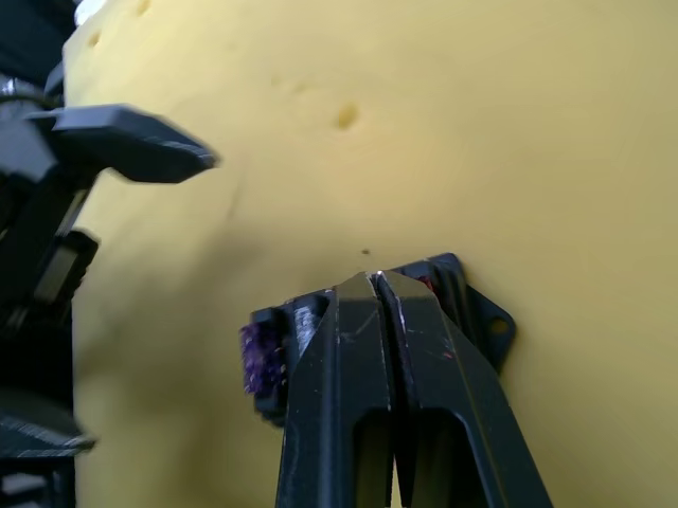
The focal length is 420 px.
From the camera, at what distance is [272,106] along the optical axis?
0.662 ft

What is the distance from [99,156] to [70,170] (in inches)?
0.69

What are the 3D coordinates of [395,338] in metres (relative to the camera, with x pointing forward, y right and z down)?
(0.072, 0.009, 0.015)

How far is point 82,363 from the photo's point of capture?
0.697 feet

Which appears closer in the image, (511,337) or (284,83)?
(511,337)

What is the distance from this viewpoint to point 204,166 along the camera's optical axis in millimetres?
132

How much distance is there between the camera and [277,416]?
0.12 metres

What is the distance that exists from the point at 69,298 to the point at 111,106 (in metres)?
0.08

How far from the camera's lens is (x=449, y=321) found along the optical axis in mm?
74

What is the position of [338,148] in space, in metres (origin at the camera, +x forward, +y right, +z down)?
(0.173, -0.001, -0.043)

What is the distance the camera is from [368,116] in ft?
0.56

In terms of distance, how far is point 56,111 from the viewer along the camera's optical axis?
0.437ft

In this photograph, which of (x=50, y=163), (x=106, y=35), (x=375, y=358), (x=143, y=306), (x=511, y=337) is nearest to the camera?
(x=375, y=358)

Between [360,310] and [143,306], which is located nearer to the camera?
[360,310]

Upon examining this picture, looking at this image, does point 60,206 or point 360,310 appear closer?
point 360,310

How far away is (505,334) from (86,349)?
0.20 metres

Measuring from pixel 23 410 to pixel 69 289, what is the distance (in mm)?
63

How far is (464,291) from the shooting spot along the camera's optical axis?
120 mm

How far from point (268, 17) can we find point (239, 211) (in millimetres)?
119

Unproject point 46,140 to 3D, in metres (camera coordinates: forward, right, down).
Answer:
(0.136, -0.097, -0.037)

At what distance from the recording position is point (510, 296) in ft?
0.39

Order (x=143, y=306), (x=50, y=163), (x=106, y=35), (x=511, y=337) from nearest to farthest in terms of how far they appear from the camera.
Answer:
(x=511, y=337) < (x=50, y=163) < (x=143, y=306) < (x=106, y=35)

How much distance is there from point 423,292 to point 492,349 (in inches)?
1.86
